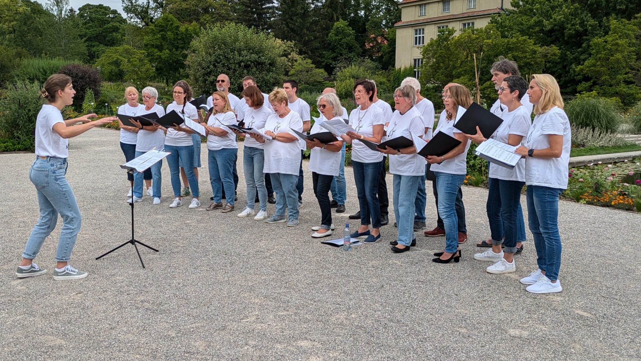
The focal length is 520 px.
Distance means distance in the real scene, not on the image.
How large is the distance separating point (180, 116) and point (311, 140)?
218cm

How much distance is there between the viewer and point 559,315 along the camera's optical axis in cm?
442

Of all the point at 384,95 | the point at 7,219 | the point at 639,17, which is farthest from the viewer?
the point at 384,95

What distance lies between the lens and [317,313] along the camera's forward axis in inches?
174

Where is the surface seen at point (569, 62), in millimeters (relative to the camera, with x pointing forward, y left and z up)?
(34804, -16398, 7794)

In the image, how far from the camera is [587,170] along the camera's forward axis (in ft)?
39.7

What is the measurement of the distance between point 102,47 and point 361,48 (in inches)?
1499

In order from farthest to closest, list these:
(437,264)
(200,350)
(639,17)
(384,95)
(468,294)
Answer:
(384,95) > (639,17) > (437,264) > (468,294) > (200,350)

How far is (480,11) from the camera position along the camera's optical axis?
155 feet

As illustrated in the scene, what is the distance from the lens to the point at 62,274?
5.20m

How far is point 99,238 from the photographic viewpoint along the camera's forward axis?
678cm

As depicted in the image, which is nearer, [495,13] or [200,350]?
[200,350]

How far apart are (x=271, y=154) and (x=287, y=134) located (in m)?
0.40

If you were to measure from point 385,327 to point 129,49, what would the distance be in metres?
55.7

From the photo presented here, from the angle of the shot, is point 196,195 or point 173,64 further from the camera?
point 173,64

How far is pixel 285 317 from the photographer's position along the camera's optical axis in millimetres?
4323

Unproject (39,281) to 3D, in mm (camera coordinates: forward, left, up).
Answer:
(5147, 2796, -1002)

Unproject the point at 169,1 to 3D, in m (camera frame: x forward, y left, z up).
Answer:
(66.71, 19.38, 22.95)

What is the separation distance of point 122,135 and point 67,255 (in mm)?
4102

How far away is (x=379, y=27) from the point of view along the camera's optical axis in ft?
210

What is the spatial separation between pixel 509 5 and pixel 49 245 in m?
48.2

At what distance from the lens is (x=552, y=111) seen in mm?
4558

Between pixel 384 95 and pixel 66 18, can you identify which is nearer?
pixel 384 95
